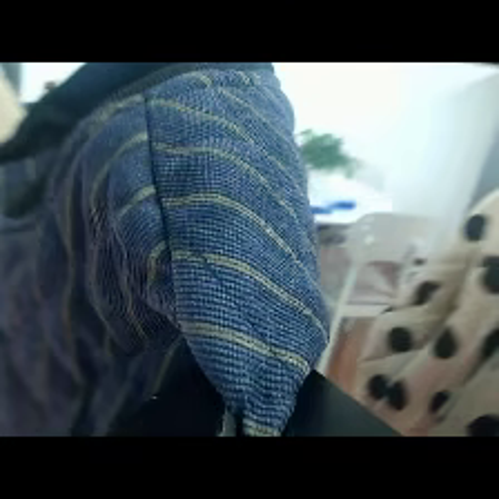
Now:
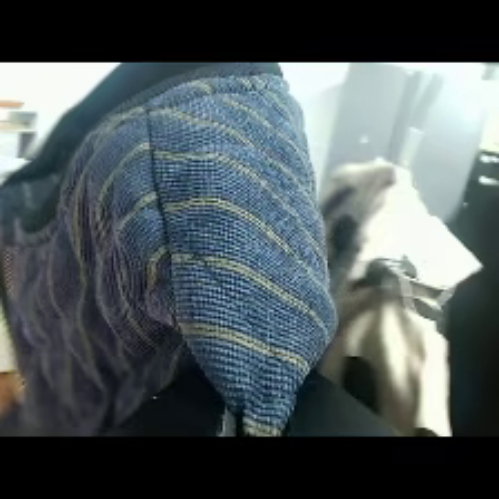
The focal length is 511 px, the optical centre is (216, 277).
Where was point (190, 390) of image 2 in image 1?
on the gripper
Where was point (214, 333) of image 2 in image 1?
moved
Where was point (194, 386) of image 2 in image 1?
on the gripper
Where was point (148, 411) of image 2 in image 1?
on the gripper
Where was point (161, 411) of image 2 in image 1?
on the gripper
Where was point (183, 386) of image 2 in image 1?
on the gripper
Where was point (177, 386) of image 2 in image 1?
on the gripper
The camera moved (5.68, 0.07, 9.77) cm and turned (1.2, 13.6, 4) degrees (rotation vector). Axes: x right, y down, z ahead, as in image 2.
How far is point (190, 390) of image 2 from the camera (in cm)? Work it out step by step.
In image 1: it moves with the camera, so can't triangulate
Estimated depth ≈ 12.0 cm
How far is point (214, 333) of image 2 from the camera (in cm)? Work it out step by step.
In image 1: it moved, so can't triangulate
Estimated depth ≈ 11.4 cm
